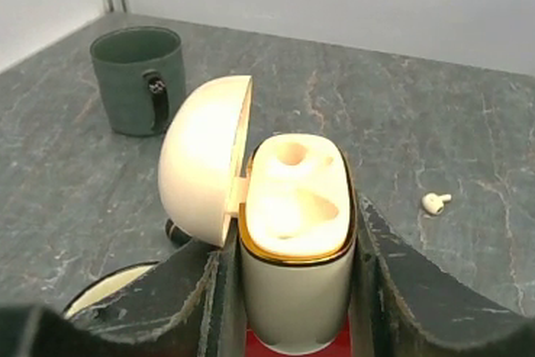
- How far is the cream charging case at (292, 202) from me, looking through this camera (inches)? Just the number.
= 4
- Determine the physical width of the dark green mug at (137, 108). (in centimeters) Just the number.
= 8
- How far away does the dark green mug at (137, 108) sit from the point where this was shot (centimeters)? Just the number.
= 56
